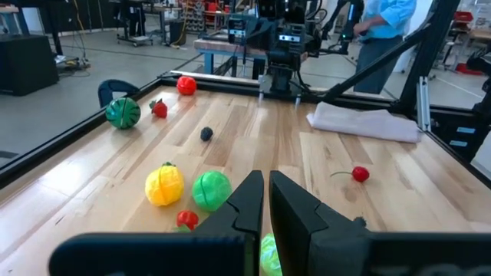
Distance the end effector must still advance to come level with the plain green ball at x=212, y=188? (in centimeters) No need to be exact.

17

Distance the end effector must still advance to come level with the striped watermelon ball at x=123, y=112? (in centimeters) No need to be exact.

35

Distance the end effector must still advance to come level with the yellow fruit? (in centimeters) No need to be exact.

17

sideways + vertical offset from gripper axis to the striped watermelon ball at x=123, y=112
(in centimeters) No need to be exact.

24 left, 5 down

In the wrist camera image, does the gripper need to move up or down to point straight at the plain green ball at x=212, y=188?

down

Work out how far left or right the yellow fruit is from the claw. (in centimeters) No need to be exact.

11 left

